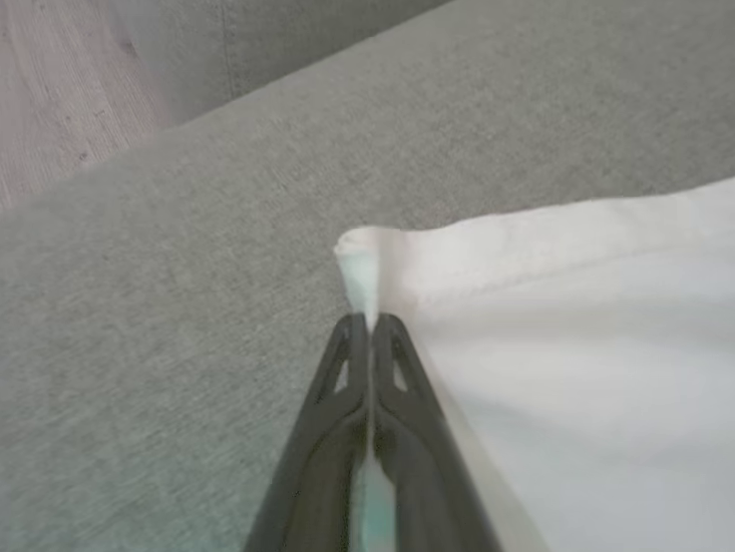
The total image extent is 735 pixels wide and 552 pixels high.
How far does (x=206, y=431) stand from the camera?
10.8cm

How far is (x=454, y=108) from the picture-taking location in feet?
0.50

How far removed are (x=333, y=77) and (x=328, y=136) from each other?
1.17 inches

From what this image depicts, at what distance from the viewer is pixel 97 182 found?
156 mm

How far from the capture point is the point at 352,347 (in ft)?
0.31

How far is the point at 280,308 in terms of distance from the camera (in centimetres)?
12.1

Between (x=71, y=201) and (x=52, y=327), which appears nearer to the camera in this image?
(x=52, y=327)

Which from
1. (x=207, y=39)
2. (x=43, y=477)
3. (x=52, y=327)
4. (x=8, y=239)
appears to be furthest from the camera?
(x=207, y=39)

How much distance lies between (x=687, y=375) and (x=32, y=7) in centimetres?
97.0

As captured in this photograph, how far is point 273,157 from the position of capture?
150mm

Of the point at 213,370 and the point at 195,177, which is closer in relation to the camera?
the point at 213,370

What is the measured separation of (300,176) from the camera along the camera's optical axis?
0.14m

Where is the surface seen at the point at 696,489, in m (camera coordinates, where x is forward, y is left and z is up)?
(0.097, -0.068, -0.044)

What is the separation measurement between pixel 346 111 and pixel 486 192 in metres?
0.06

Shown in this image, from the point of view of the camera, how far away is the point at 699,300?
0.11 m

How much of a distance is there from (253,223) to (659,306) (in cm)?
10.6

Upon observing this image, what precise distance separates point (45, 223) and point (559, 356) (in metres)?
0.15

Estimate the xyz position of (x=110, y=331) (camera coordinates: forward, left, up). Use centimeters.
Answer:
(12.3, 6.6, -1.4)

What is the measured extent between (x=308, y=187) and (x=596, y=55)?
0.10 meters

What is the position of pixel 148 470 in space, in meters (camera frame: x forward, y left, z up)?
(0.105, 0.048, -0.043)

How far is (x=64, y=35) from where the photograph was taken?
71.2 cm

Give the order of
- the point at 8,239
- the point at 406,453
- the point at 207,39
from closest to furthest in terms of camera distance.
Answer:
the point at 406,453 < the point at 8,239 < the point at 207,39

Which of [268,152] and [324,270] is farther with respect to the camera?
[268,152]
